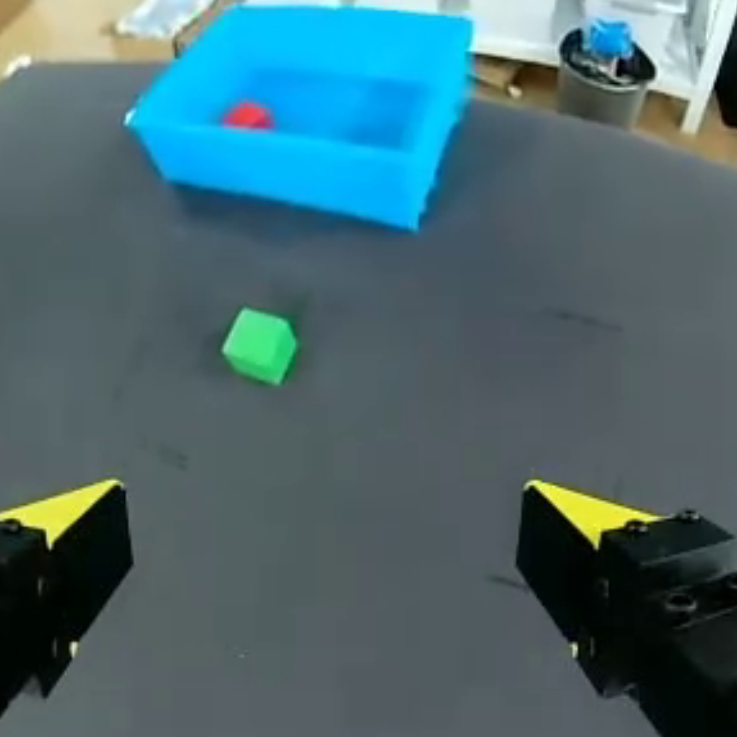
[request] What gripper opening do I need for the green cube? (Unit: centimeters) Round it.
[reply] Approximately 4 centimetres
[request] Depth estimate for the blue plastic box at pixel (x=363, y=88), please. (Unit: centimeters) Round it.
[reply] Approximately 44 centimetres
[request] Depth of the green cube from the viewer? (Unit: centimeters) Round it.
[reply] Approximately 30 centimetres
